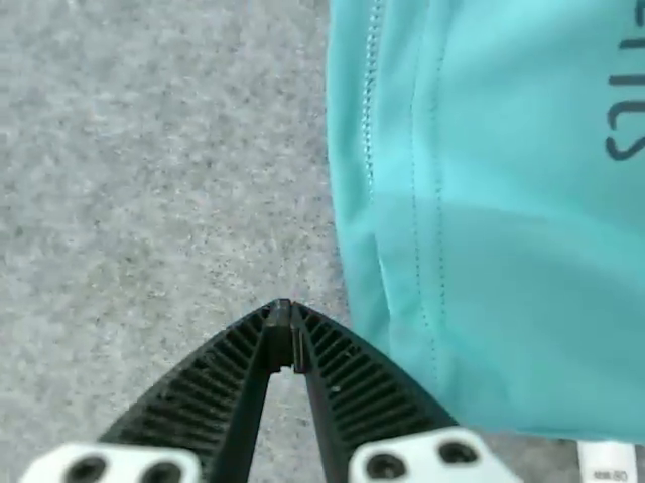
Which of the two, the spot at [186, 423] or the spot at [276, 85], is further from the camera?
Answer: the spot at [276, 85]
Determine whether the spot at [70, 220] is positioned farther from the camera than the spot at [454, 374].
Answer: yes
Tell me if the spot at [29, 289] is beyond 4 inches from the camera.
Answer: yes
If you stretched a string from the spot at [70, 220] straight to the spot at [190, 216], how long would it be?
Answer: approx. 2 inches
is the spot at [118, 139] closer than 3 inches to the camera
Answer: no
